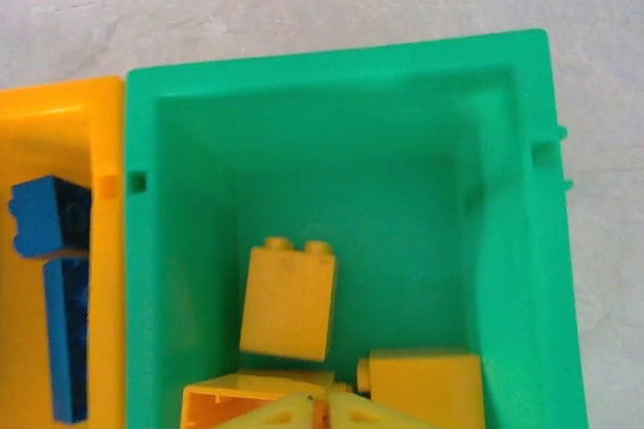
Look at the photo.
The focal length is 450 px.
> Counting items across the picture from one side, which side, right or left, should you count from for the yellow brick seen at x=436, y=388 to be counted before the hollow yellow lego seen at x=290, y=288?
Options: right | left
right
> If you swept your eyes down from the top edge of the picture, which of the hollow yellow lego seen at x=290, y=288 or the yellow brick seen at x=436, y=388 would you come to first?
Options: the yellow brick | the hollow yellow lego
the hollow yellow lego
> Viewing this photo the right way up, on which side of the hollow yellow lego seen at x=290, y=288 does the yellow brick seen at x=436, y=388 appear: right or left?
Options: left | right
right
